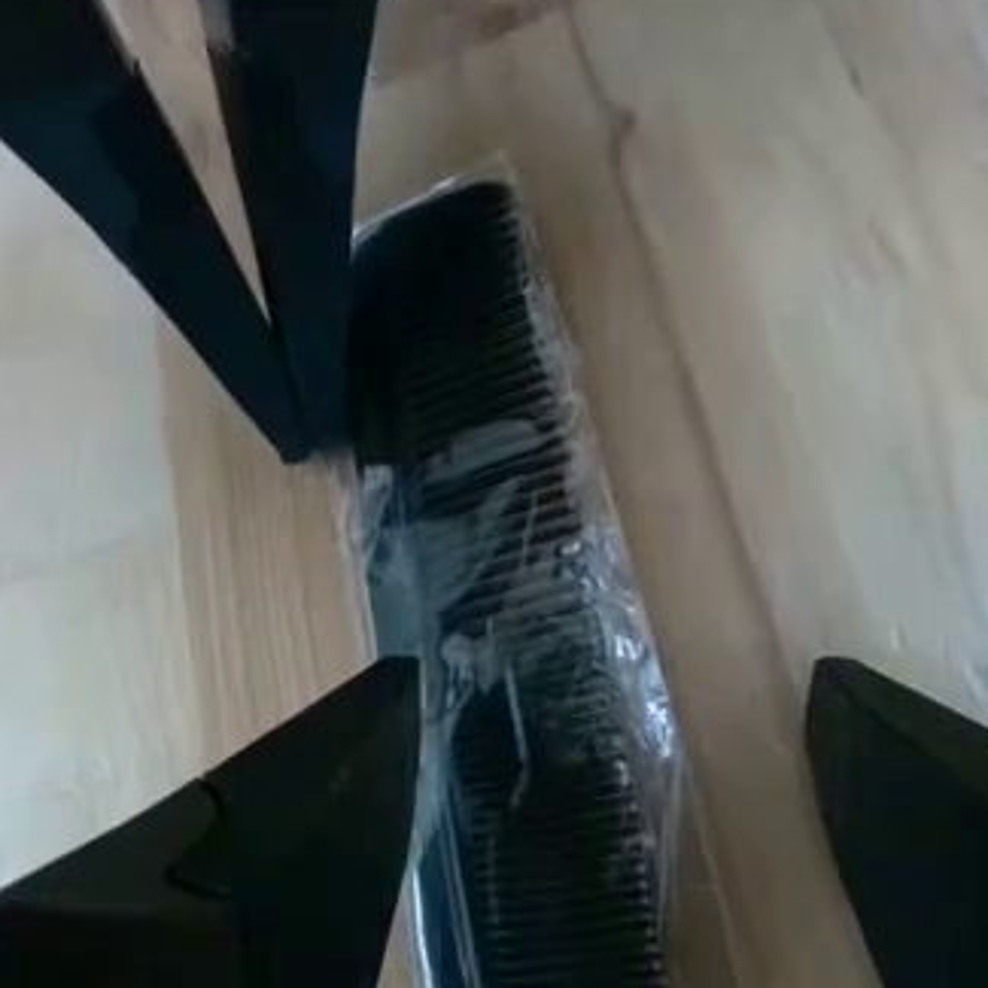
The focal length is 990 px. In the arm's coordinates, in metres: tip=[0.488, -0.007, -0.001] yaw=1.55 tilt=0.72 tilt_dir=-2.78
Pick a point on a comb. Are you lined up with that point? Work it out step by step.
Comb: at (509, 679)
Where the gripper would land if lowered vertically: (630, 703)
Gap right in the image ≈ -0.014 m
Gap up in the image ≈ 0.003 m
Image right, in the arm's axes = (cos(yaw), sin(yaw)) = (cos(1.55), sin(1.55)) = (0.021, 1.000)
Image up, in the arm's axes = (-sin(yaw), cos(yaw)) = (-1.000, 0.021)
Move = gap right * image right + gap up * image up = -0.014 * (0.021, 1.000) + 0.003 * (-1.000, 0.021) = (-0.003, -0.014) m
Target = tip + move = (0.488, -0.007) + (-0.003, -0.014) = (0.485, -0.021) m
Length of the move = sqrt((-0.003)^2 + (-0.014)^2) = 0.014 m
Lined up (within 0.02 m)? 0.014 < 0.02, so yes
